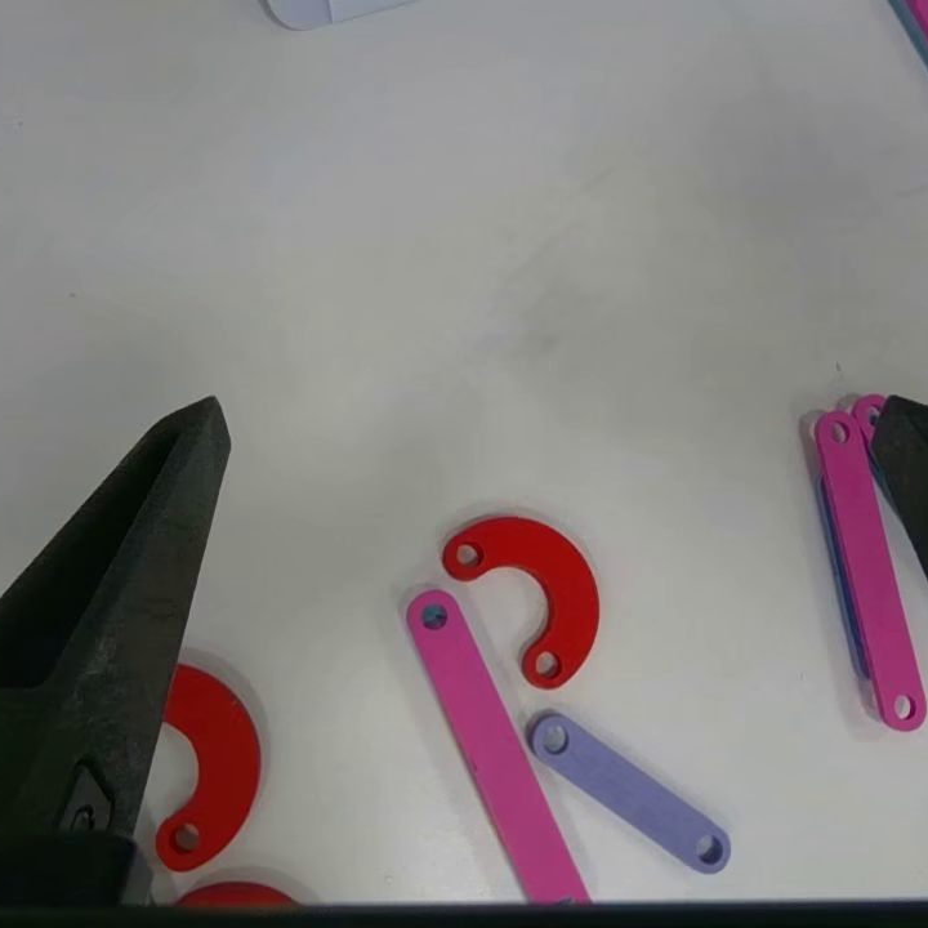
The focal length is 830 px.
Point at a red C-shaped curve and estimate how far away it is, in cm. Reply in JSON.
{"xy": [208, 713], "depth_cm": 28.3}
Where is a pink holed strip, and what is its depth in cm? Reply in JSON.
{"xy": [465, 691], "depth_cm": 29.9}
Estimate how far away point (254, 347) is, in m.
0.322
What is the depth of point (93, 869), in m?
0.060
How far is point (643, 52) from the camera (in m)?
0.384
